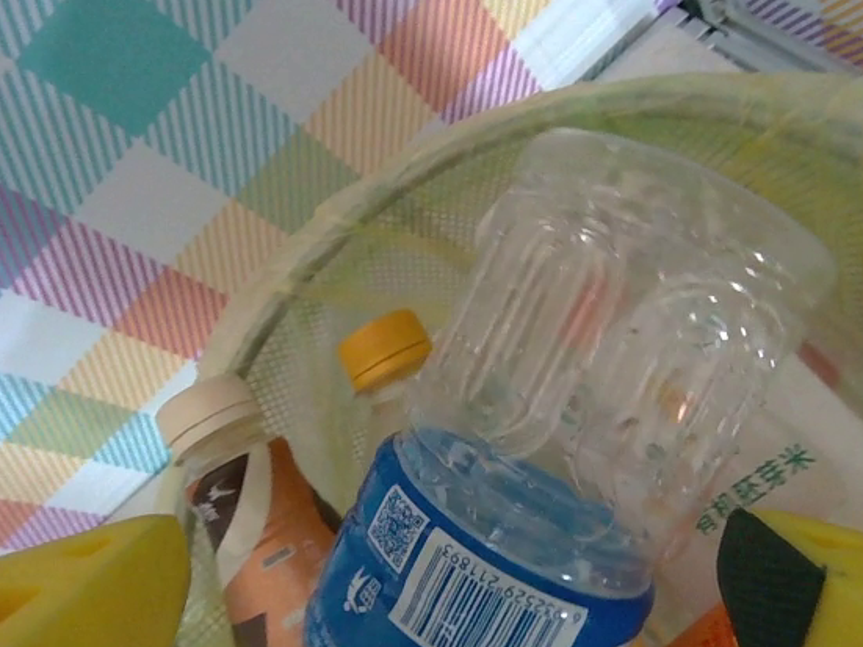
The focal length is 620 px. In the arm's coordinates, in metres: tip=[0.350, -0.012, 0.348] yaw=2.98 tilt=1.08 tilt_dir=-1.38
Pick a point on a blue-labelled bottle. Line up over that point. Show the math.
Blue-labelled bottle: at (498, 592)
Going straight down, the gripper lands at: (547, 567)
Gap right in the image ≈ -0.007 m
Gap up in the image ≈ -0.004 m
Image right, in the arm's axes = (cos(yaw), sin(yaw)) = (cos(2.98), sin(2.98)) = (-0.987, 0.161)
Image up, in the arm's axes = (-sin(yaw), cos(yaw)) = (-0.161, -0.987)
Move = gap right * image right + gap up * image up = -0.007 * (-0.987, 0.161) + (-0.004) * (-0.161, -0.987) = (0.008, 0.003) m
Goal = tip + move = (0.350, -0.012) + (0.008, 0.003) = (0.358, -0.009) m
Distance to move = sqrt(0.008^2 + 0.003^2) = 0.009 m
Lined up to begin with (within 0.02 m)? 0.009 < 0.02, so yes
